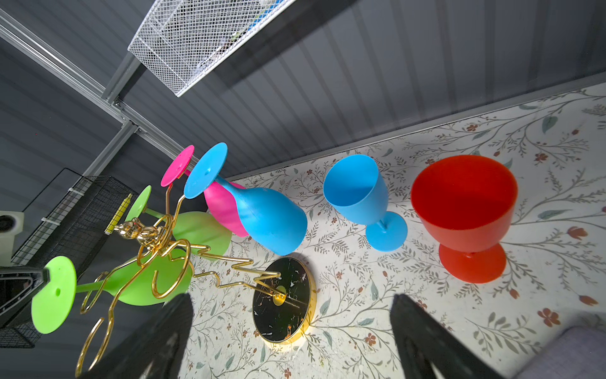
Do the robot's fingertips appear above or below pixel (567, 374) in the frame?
above
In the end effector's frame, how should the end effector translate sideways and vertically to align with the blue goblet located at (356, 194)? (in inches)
right by 4.5 and down by 3.5
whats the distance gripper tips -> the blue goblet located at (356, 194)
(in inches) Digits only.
11.5
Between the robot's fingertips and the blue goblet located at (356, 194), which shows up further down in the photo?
the robot's fingertips
